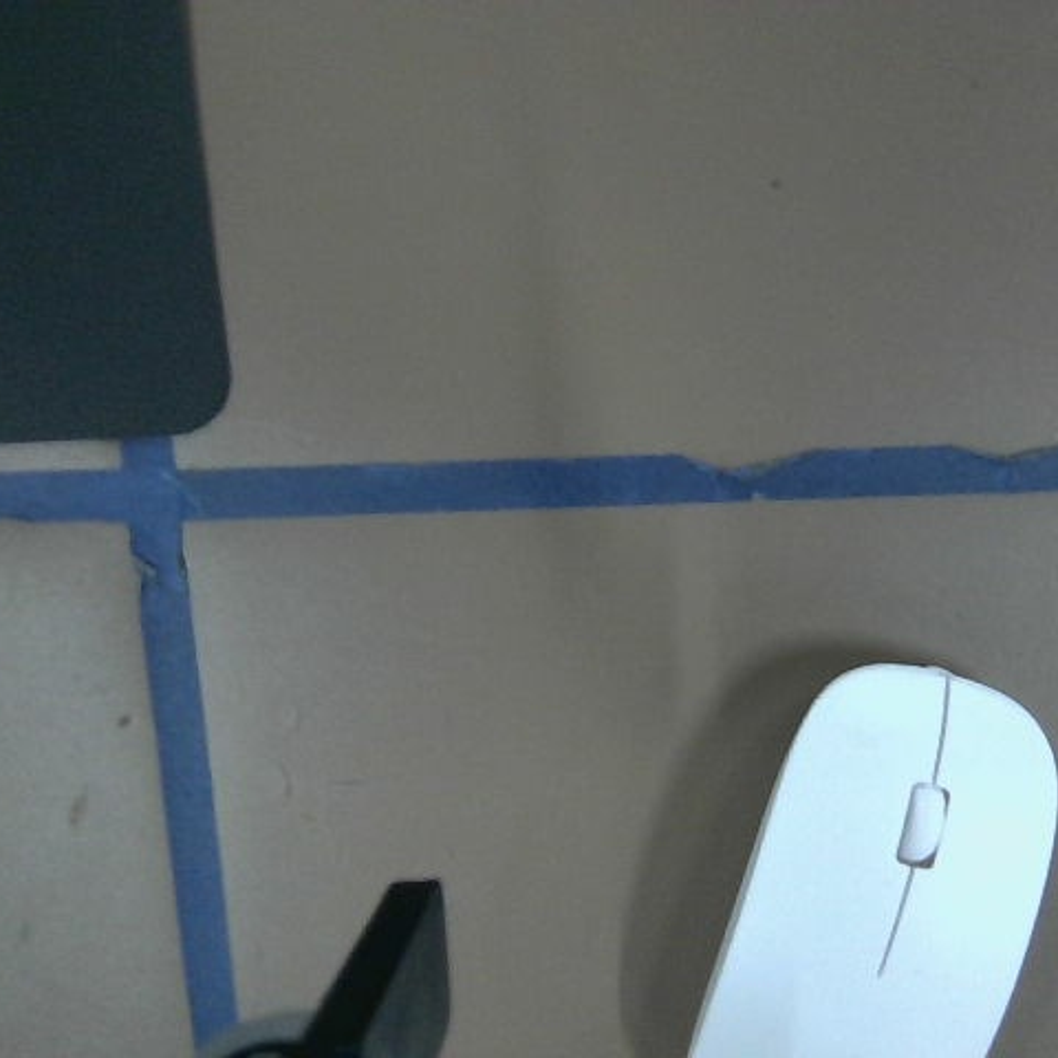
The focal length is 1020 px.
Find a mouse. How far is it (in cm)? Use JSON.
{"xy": [878, 935], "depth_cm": 19.4}
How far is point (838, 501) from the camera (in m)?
0.201
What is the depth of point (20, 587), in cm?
19.6
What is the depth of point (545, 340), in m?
0.193
